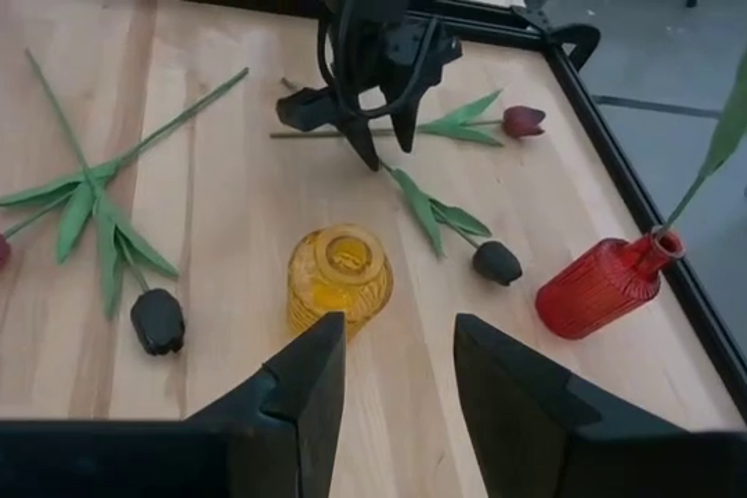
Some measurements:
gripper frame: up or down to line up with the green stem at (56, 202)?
down
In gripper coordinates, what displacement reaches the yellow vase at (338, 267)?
2.5 centimetres left; 5.2 centimetres down; 16.3 centimetres forward
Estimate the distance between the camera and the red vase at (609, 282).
about 35.6 centimetres
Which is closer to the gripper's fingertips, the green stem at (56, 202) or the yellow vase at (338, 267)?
the yellow vase
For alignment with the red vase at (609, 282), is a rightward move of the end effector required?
yep
